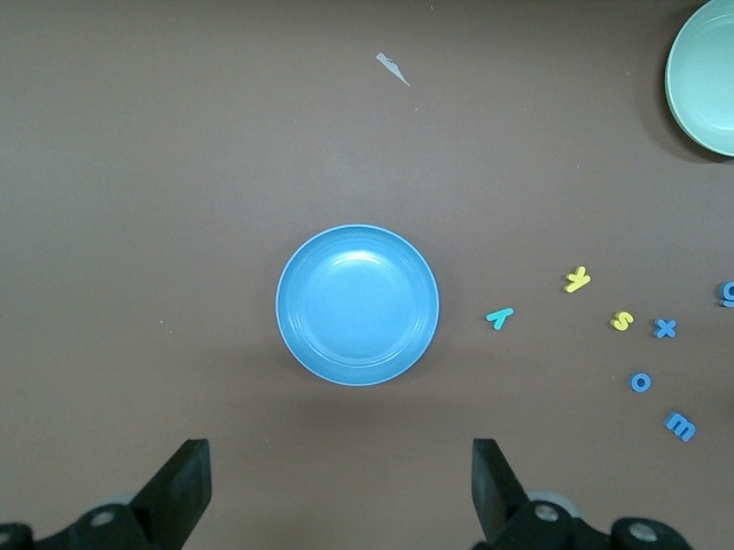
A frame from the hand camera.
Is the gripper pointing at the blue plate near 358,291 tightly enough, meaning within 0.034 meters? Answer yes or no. yes
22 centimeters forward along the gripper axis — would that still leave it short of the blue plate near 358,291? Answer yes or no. yes
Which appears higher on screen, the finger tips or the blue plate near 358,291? the blue plate near 358,291
